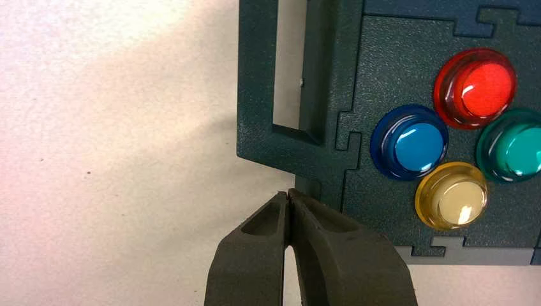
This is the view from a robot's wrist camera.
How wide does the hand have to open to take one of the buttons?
1.3 inches
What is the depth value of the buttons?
4.4 inches
